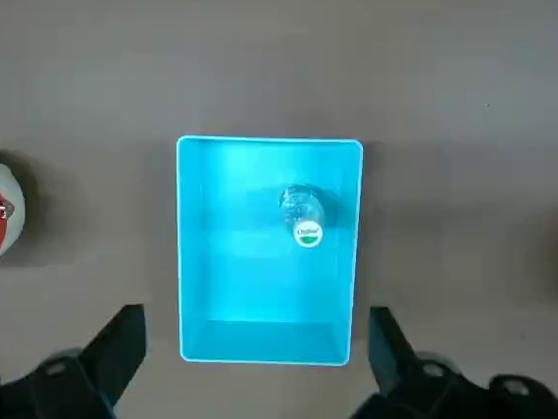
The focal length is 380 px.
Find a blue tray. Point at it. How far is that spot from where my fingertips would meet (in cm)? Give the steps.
Where the fingertips would meet: at (259, 312), depth ≈ 15.6 cm
Blue tray: at (265, 300), depth ≈ 63.3 cm
Forward = object depth − fingertip depth = 63.3 − 15.6 = 47.7 cm
Right of the fingertips ≈ -1.5 cm
Down from the fingertips ≈ 13.5 cm
Distance = √(forward² + right² + down²) = √(47.7² + (-1.5)² + 13.5²) = 49.6 cm
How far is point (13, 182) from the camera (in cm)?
56.6
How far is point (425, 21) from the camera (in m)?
0.560
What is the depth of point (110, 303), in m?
0.636
